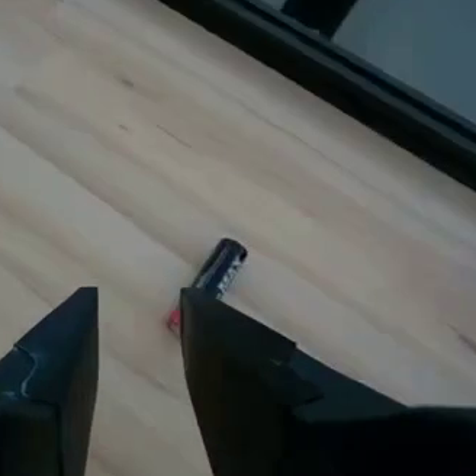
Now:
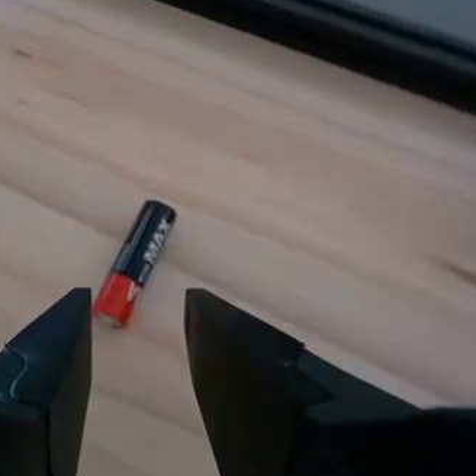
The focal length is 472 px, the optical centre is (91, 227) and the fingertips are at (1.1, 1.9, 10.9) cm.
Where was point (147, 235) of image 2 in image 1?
[222, 269]
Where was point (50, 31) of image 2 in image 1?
[154, 66]
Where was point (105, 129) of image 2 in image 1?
[192, 166]
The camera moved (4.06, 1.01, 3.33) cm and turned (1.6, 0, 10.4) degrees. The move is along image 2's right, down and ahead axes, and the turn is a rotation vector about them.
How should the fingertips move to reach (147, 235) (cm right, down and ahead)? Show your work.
Match in image 1: (222, 269)
Lens distortion: small
With the camera's turn undone = (222, 269) rotated by (-1.6, 0, -10.4) degrees = (229, 258)
Disparity in x = 229 - 147 = 82 px
Pixels from centre = 229 - 91 = 138 px
Depth = (focal length × move right - pixels from centre × move ahead) / disparity = (472 × 4.06 - 138 × 3.33) / 82 = (1916.32 - 459.54) / 82 = 1456.78 / 82 = 17.8 cm
Right of the camera = (x - centre x) × depth / focal length = (147 - 91) × 17.8 / 472 = 2.1 cm
Down from the camera = (y - centre y) × depth / focal length = (235 - 227) × 17.8 / 472 = 0.3 cm
From the fingertips = (right, down, depth) - fingertips = (2.1, 0.3, 17.8) - (1.1, 1.9, 10.9) = (1.0, -1.6, 6.9) cm
Between the fingers? no
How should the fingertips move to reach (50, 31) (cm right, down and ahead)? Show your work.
Match in image 1: (154, 66)
Lens distortion: small
With the camera's turn undone = (154, 66) rotated by (-1.6, 0, -10.4) degrees = (125, 72)
Disparity in x = 125 - 50 = 75 px
Pixels from centre = 125 - 91 = 34 px
Depth = (focal length × move right - pixels from centre × move ahead) / disparity = (472 × 4.06 - 34 × 3.33) / 75 = (1916.32 - 113.22) / 75 = 1803.1 / 75 = 24.0 cm
Right of the camera = (x - centre x) × depth / focal length = (50 - 91) × 24.0 / 472 = -2.1 cm
Down from the camera = (y - centre y) × depth / focal length = (31 - 227) × 24.0 / 472 = -10.0 cm
From the fingertips = (right, down, depth) - fingertips = (-2.1, -10.0, 24.0) - (1.1, 1.9, 10.9) = (-3.2, -11.9, 13.1) cm
Between the fingers? no
